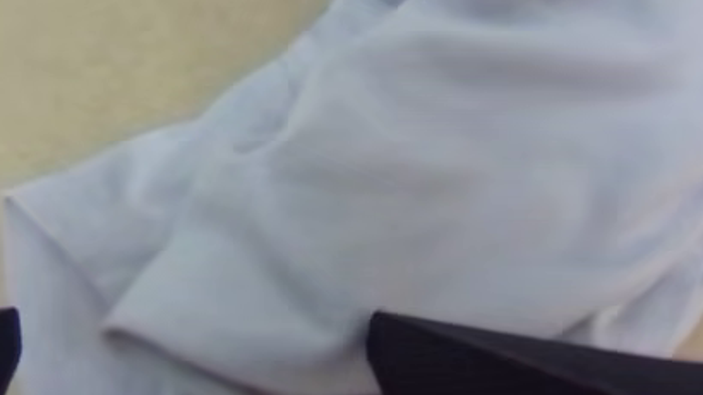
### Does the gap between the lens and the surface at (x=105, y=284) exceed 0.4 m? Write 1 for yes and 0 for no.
0

